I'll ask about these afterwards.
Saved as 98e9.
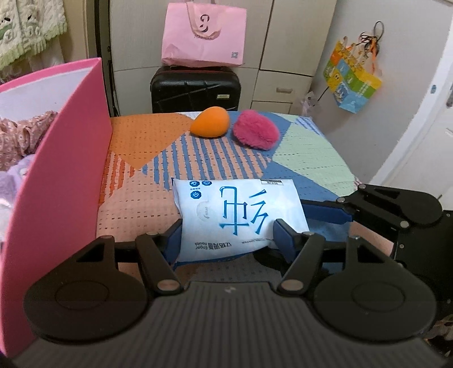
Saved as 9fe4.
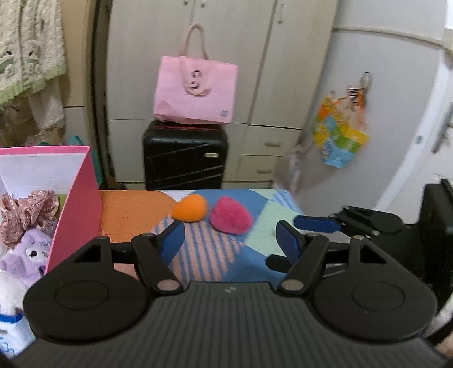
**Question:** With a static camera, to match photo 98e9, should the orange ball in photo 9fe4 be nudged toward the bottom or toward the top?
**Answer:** toward the top

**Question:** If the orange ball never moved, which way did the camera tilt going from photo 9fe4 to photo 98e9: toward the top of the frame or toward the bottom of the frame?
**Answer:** toward the bottom of the frame

